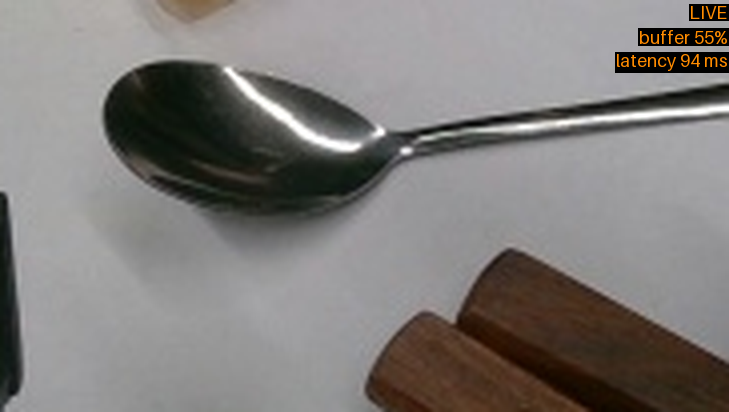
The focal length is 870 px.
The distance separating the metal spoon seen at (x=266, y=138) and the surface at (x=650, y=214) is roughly 6.7 centimetres.
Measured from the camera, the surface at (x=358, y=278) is 14.8 centimetres away.
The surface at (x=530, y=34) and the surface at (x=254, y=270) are 7.5 centimetres apart.
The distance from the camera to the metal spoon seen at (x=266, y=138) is 15.1 centimetres.
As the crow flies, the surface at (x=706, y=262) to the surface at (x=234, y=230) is 8.0 centimetres.
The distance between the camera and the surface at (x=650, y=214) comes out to 15.0 centimetres.
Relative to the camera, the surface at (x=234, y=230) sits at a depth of 15.5 centimetres.
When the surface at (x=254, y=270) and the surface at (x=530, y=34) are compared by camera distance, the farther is the surface at (x=530, y=34).
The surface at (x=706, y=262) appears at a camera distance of 14.4 centimetres.
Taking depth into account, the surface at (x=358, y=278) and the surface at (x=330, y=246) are 0.8 centimetres apart.
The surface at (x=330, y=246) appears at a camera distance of 15.1 centimetres.
